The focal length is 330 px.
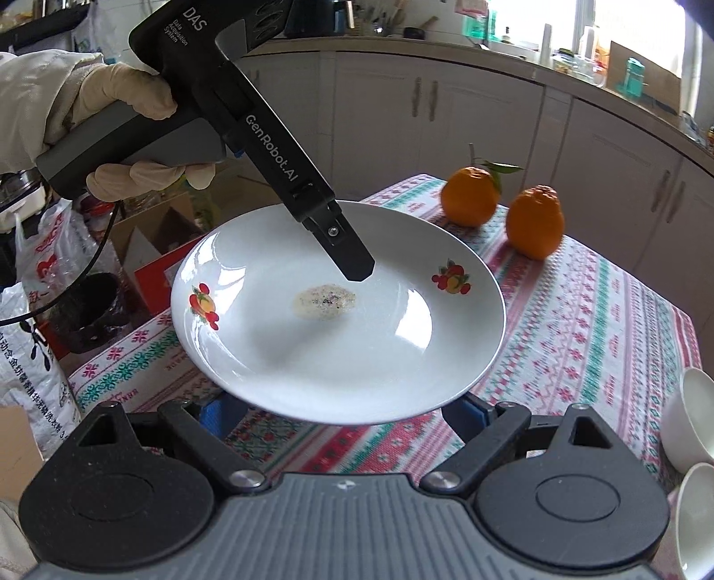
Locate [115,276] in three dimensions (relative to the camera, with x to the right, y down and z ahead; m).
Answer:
(-0.642, -0.083, 0.765)

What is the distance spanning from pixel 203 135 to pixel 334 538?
195mm

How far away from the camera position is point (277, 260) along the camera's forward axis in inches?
7.73

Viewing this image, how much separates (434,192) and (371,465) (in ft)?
1.422

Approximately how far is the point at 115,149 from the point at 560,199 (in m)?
1.089

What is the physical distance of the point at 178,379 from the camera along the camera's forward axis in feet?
0.747

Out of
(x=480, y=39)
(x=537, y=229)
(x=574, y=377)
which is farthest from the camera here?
(x=480, y=39)

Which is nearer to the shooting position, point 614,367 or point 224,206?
point 614,367

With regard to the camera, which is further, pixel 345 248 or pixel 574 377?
pixel 574 377

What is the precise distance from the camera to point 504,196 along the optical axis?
96.1 centimetres

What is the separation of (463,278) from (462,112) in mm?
966

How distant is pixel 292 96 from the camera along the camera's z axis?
119.9 centimetres

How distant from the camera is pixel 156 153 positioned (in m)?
0.158

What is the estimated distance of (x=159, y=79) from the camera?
0.125 metres

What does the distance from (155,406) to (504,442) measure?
0.229m

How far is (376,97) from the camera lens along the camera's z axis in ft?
3.321

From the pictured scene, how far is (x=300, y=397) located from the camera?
0.135m

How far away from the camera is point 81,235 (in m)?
0.834

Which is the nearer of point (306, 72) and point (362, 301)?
point (362, 301)

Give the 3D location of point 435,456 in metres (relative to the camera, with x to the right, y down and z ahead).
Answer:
(0.059, 0.099, 0.198)

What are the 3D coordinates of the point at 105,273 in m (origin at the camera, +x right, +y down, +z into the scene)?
(-0.700, -0.095, 0.778)

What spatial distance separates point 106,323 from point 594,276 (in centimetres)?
100.2

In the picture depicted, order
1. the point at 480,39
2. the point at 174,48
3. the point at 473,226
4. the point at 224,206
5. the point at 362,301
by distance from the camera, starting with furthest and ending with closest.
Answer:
the point at 224,206
the point at 480,39
the point at 473,226
the point at 362,301
the point at 174,48
